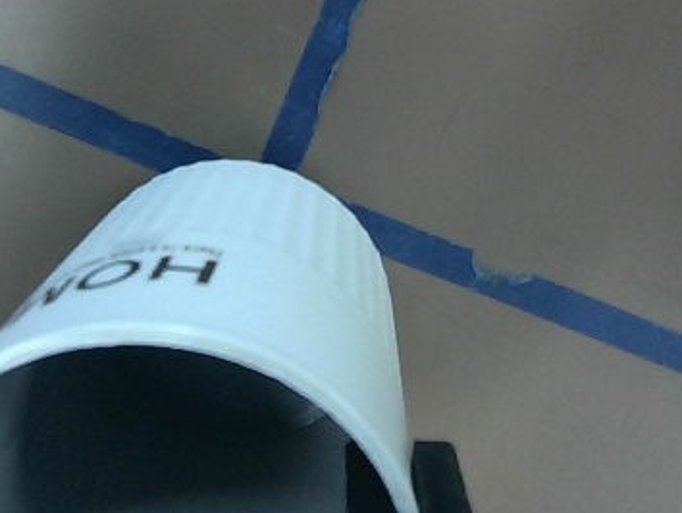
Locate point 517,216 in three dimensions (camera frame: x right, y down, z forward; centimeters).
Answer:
(4.4, -1.0, 22.5)

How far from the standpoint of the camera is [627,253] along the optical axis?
0.229 meters

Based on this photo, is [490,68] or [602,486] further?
[602,486]

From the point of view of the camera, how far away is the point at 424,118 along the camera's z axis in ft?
0.712

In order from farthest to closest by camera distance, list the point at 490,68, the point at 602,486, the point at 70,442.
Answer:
1. the point at 602,486
2. the point at 490,68
3. the point at 70,442

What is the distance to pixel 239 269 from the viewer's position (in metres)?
0.144

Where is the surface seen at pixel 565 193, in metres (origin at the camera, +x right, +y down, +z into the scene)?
(0.056, -0.016, 0.224)

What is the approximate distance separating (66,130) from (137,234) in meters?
0.070

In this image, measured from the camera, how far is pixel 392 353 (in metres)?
0.169

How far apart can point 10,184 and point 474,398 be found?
0.131 metres

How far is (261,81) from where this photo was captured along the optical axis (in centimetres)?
21.3

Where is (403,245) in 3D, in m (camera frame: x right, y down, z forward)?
(0.016, -0.003, 0.226)

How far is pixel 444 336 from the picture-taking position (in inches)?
9.20

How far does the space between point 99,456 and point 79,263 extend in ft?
0.199

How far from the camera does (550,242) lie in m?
0.227

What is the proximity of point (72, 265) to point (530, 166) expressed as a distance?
0.384 ft

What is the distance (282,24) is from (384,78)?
28 mm

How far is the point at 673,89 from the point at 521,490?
0.113 m

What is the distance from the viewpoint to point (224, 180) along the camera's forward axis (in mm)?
189

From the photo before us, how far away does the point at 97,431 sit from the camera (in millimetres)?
201

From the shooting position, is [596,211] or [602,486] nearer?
[596,211]

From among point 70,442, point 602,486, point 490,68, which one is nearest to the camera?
point 70,442

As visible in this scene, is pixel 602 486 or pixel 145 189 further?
pixel 602 486
